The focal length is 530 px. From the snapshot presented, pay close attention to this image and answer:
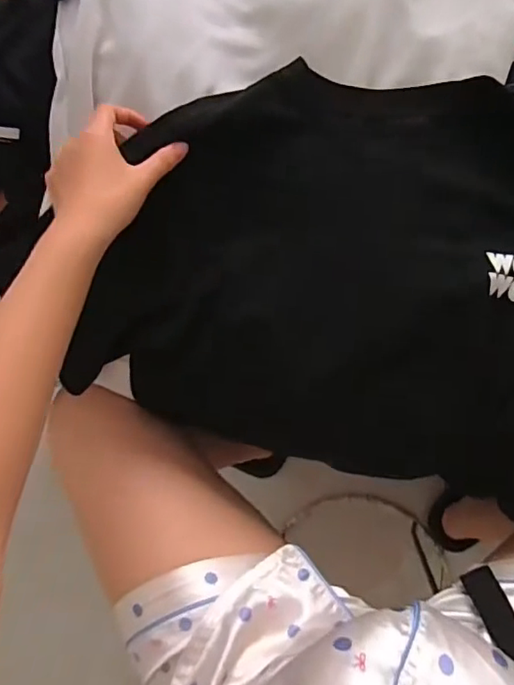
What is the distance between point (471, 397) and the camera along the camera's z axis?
1.572 feet

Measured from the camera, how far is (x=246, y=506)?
1.898 feet

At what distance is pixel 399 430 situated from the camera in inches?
19.10

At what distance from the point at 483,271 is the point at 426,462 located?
7.13 inches

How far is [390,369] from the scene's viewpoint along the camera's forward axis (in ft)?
1.602

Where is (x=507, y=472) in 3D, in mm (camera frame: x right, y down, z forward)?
(238, 121, 495)

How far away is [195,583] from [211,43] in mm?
490

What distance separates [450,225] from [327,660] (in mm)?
347

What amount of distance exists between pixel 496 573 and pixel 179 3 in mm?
619

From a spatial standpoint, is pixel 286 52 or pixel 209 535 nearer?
pixel 286 52

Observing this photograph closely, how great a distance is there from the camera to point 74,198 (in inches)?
16.29

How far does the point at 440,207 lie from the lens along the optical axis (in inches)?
18.20

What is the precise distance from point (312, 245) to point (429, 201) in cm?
11.8

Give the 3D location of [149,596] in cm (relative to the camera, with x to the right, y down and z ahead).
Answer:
(-9.0, 21.9, 51.4)

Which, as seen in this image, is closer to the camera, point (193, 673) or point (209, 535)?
point (193, 673)

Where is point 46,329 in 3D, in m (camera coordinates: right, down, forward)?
(-0.136, -0.011, 0.371)

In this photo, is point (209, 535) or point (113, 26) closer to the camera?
point (113, 26)

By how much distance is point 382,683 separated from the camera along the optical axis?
314 millimetres

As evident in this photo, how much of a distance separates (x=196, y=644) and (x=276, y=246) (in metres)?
0.346

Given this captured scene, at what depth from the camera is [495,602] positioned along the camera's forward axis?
49.0cm

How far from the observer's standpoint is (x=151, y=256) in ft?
1.677
